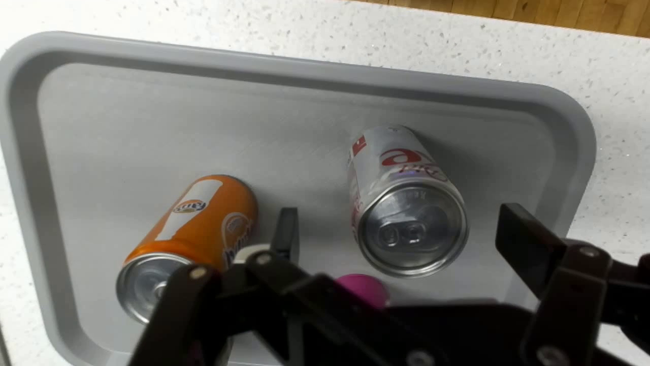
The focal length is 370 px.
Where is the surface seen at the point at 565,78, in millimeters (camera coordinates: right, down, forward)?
(162, -69, 253)

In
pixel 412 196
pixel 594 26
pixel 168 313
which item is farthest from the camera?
pixel 594 26

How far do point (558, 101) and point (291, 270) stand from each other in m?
0.223

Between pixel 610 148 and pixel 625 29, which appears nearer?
pixel 625 29

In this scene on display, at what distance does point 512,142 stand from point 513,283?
0.128 m

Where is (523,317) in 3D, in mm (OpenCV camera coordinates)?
(47, 33, 89)

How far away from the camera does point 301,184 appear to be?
284 mm

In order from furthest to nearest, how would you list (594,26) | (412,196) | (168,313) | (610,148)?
(610,148) > (594,26) > (412,196) > (168,313)

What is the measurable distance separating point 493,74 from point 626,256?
19.8cm

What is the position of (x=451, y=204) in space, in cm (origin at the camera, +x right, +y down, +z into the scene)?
(5.7, 1.2, 17.2)

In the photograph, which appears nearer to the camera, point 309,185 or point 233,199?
point 233,199

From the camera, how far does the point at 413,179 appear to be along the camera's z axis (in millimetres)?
170

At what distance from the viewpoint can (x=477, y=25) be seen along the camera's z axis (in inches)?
9.49

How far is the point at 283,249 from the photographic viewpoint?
123mm

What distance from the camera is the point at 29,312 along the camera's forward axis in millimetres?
337

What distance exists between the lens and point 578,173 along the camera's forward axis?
0.261m

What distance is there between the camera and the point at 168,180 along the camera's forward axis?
11.17 inches

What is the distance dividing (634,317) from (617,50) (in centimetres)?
21.4

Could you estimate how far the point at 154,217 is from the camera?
0.296 m

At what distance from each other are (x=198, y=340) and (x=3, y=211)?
313mm

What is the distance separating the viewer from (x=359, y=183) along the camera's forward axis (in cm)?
19.8

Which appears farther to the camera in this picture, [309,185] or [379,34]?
[309,185]

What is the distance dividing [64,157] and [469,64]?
0.300 metres
